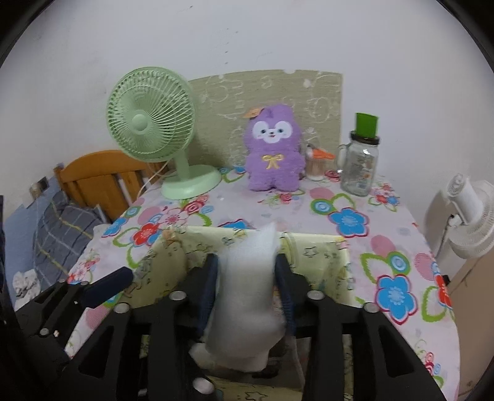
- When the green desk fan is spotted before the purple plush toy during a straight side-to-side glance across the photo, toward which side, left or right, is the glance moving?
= right
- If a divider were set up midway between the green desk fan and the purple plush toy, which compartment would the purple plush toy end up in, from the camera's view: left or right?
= right
